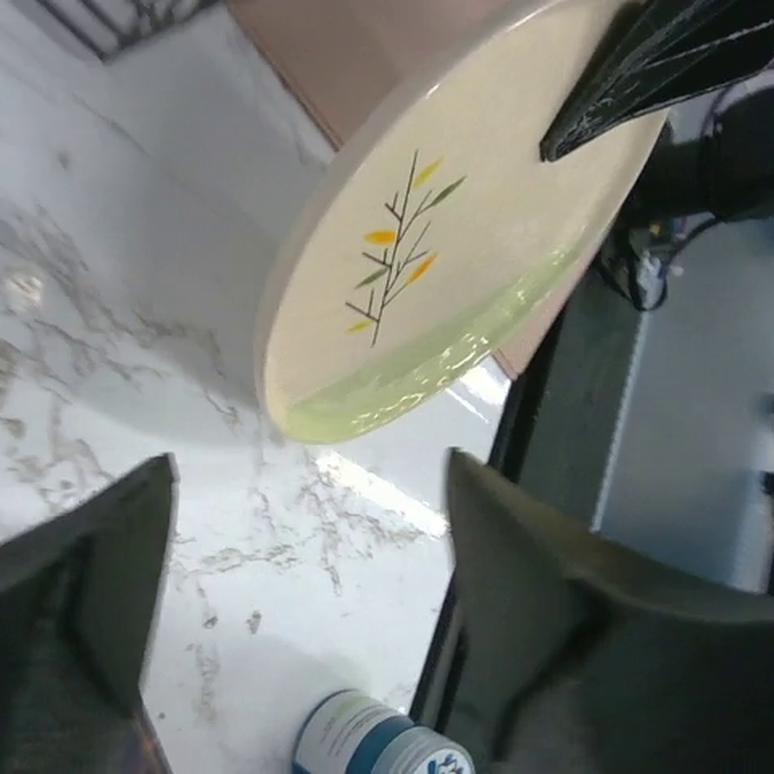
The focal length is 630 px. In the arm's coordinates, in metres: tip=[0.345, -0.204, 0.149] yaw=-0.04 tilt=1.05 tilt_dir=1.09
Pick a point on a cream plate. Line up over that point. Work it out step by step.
Cream plate: pixel (436, 233)
Where the gripper would land: (103, 441)
Offset right in the image ≈ 0.091 m
Offset up in the image ≈ 0.080 m
Image right, in the arm's axes = (cos(yaw), sin(yaw)) = (cos(-0.04), sin(-0.04)) = (0.999, -0.040)
Image up, in the arm's axes = (-sin(yaw), cos(yaw)) = (0.040, 0.999)
Move = offset right * image right + offset up * image up = 0.091 * (0.999, -0.040) + 0.080 * (0.040, 0.999) = (0.094, 0.076) m
Goal = tip + move = (0.345, -0.204) + (0.094, 0.076) = (0.439, -0.128) m
Distance to move = sqrt(0.094^2 + 0.076^2) = 0.121 m
Already lined up (within 0.02 m)? 0.121 >= 0.02, so no
